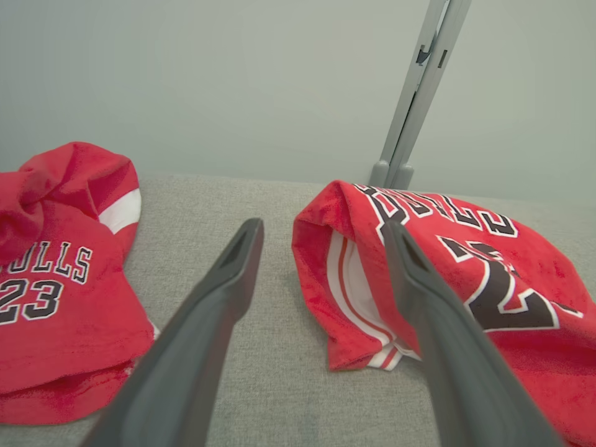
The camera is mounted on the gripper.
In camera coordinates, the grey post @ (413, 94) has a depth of 63.8cm.
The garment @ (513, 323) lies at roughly 15.7cm from the camera.
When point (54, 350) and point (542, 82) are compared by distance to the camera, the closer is point (54, 350).
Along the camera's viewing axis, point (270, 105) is 63.7cm out.
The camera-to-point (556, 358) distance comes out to 17.0cm.
